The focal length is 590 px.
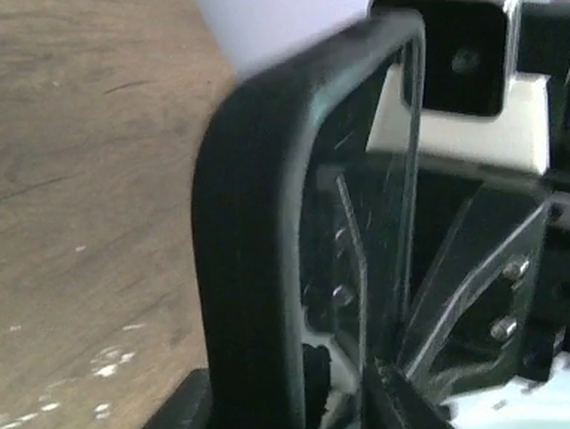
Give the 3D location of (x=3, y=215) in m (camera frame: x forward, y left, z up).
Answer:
(0.376, 0.181, -0.001)

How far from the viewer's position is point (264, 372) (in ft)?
0.221

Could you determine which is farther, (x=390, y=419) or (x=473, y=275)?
(x=473, y=275)

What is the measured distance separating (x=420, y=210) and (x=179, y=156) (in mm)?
393

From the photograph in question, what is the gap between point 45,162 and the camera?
42.0 centimetres

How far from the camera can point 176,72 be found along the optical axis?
604mm

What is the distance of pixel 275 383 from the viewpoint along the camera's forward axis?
6.8 centimetres

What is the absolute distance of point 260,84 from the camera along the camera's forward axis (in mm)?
63

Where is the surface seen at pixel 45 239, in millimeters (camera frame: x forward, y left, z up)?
(395, 161, -17)

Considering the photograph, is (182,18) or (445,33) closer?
(445,33)

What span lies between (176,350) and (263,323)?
1.357 feet

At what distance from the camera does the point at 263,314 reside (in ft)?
0.209

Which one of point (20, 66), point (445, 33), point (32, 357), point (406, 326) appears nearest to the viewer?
point (406, 326)

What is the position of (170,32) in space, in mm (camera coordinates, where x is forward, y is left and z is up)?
(626, 124, 197)

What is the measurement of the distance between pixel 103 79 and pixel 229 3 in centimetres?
28.9

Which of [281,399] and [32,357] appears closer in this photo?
[281,399]

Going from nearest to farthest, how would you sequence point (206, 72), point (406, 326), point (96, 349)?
point (406, 326), point (96, 349), point (206, 72)

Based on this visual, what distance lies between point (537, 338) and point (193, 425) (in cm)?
15.7

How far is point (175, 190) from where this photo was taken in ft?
1.740

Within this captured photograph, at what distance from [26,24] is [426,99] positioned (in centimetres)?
38.3

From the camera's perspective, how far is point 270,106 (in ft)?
0.197

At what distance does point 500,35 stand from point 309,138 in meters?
0.126

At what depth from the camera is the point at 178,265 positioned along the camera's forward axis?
0.497 m
